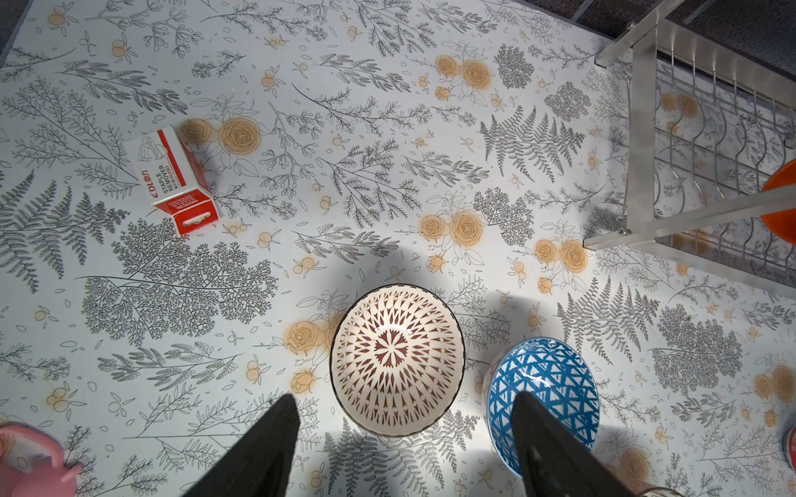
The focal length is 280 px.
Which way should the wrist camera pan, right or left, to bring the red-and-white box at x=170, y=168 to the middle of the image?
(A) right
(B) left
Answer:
B
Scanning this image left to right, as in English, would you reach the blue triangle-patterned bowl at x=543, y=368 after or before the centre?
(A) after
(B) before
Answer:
A
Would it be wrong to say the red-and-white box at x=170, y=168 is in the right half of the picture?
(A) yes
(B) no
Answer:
A
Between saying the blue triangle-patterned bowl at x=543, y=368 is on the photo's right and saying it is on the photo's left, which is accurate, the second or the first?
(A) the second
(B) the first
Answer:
B
